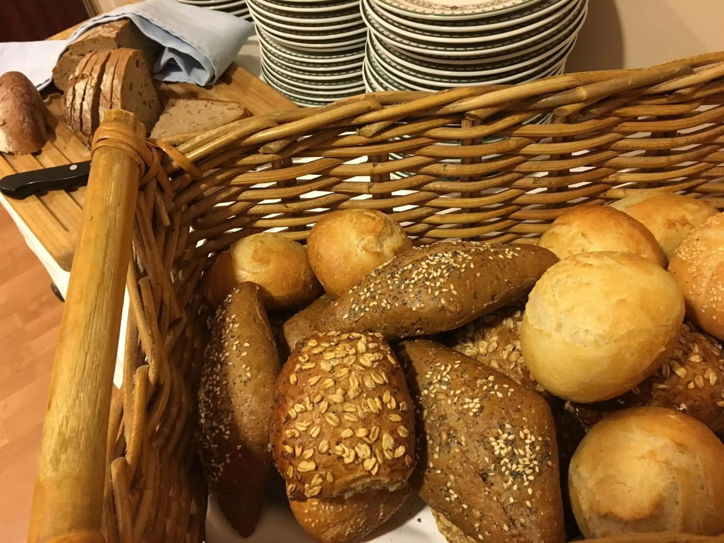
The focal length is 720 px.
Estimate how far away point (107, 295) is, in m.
0.324
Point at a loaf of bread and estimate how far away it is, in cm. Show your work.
Location: (238, 406)
Edge pixels: (236, 530), (240, 284)
Size in the image = sqrt((240 - 236)**2 + (530 - 284)**2) = 246 px
Physical size ~ 14.2 cm
Depth = focal length * physical size / size in the image = 720 * 14.2 / 246 = 41.6 cm
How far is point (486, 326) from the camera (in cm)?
44.4
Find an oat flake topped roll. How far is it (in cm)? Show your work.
Location: (342, 418)
Edge pixels: (340, 495), (346, 333)
Size in the image = sqrt((346 - 340)**2 + (495 - 333)**2) = 162 px
Physical size ~ 8.5 cm
Depth = focal length * physical size / size in the image = 720 * 8.5 / 162 = 37.8 cm
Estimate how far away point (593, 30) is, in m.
0.625
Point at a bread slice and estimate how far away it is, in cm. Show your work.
Location: (195, 116)
Edge pixels: (156, 123), (243, 108)
Size in the image = sqrt((243 - 156)**2 + (123 - 108)**2) = 88 px
Physical size ~ 8.8 cm
Depth = focal length * physical size / size in the image = 720 * 8.8 / 88 = 72.0 cm
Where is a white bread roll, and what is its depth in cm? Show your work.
Location: (600, 325)
Edge pixels: (528, 367), (674, 281)
Size in the image = sqrt((674 - 528)**2 + (367 - 281)**2) = 169 px
Physical size ~ 8.8 cm
Depth = focal length * physical size / size in the image = 720 * 8.8 / 169 = 37.5 cm
